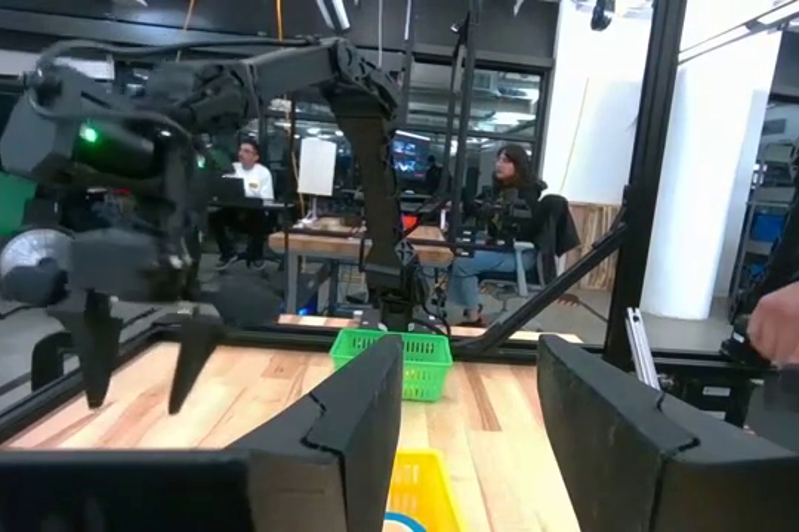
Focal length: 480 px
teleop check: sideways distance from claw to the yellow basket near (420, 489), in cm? 1.8 cm left
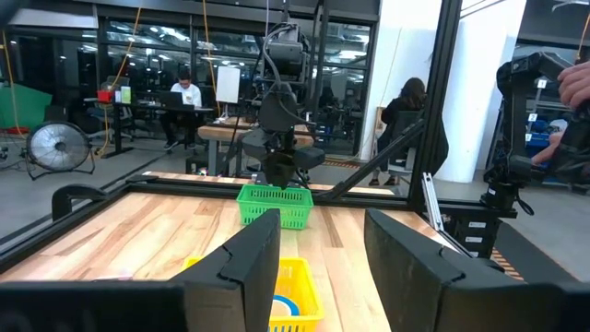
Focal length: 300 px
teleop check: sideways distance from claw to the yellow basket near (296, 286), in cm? 1.2 cm left
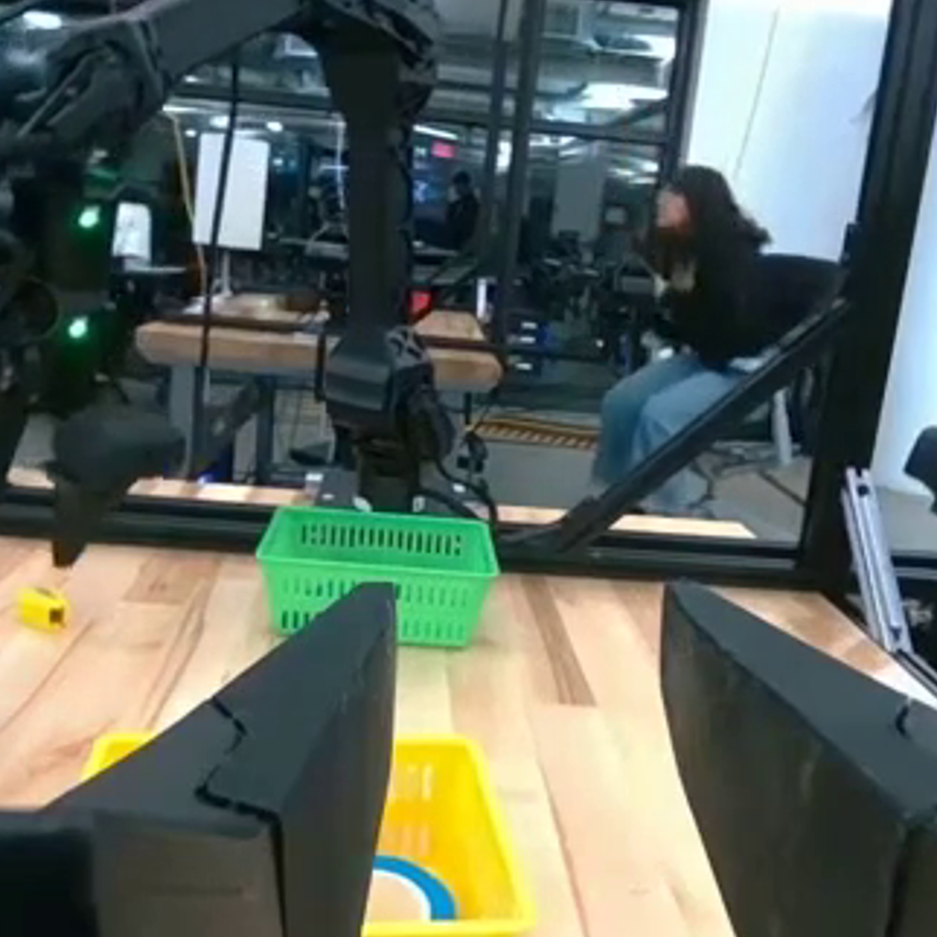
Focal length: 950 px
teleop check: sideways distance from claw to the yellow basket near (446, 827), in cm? 1.2 cm left
